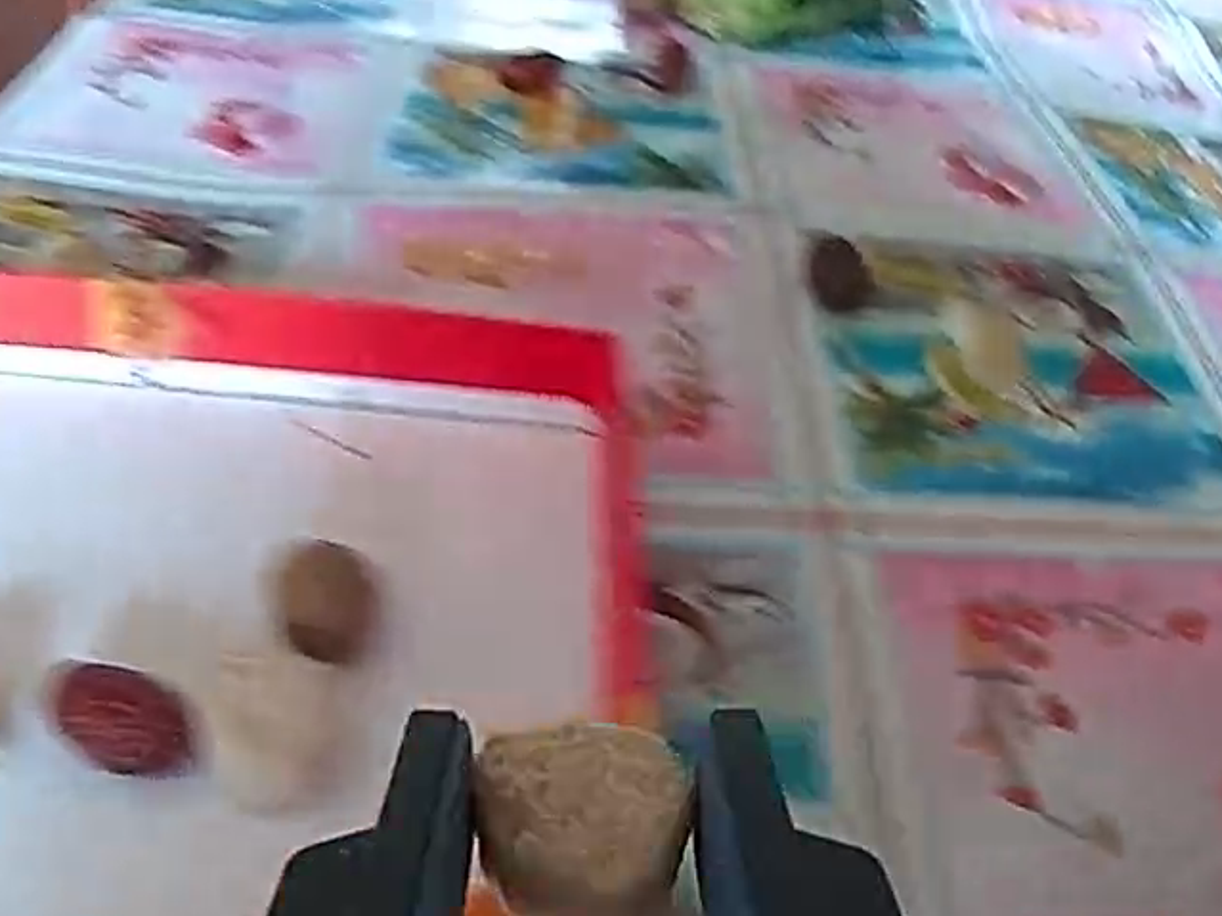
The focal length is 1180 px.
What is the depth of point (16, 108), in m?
0.412
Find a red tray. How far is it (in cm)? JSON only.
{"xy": [167, 314], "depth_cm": 28.2}
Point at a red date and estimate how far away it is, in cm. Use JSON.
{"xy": [121, 712], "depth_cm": 19.8}
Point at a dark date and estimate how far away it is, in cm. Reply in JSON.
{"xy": [840, 272], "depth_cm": 34.7}
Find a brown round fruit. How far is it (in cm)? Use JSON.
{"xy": [322, 599], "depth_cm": 22.3}
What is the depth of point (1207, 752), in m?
0.230
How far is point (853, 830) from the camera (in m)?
0.215
